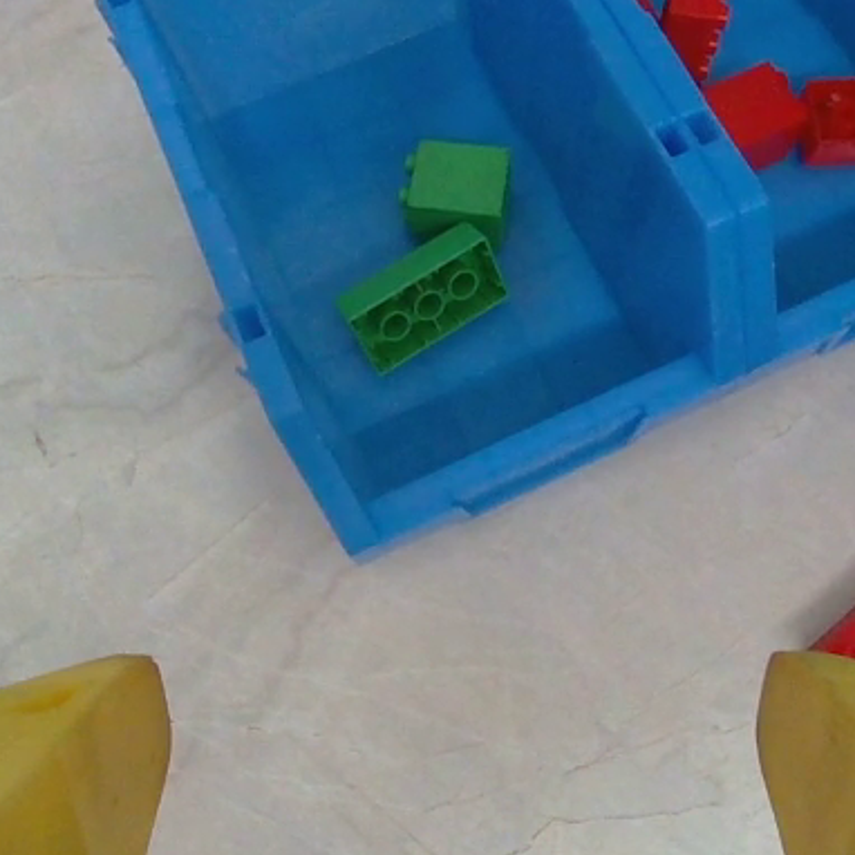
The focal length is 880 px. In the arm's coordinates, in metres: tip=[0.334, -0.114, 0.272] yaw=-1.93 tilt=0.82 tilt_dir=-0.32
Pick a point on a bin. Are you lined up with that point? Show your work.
Bin: pixel (511, 462)
Spot straight below the gripper: (479, 705)
Offset right in the image ~ 0.012 m
Offset up in the image ~ 0.078 m
Image right, in the arm's axes = (cos(yaw), sin(yaw)) = (cos(-1.93), sin(-1.93)) = (-0.352, -0.936)
Image up, in the arm's axes = (-sin(yaw), cos(yaw)) = (0.936, -0.352)
Move = offset right * image right + offset up * image up = 0.012 * (-0.352, -0.936) + 0.078 * (0.936, -0.352) = (0.069, -0.039) m
New position = tip + move = (0.334, -0.114) + (0.069, -0.039) = (0.403, -0.153) m
Distance to move = sqrt(0.069**2 + (-0.039)**2) = 0.079 m
Lined up (within 0.02 m)? 0.079 >= 0.02, so no
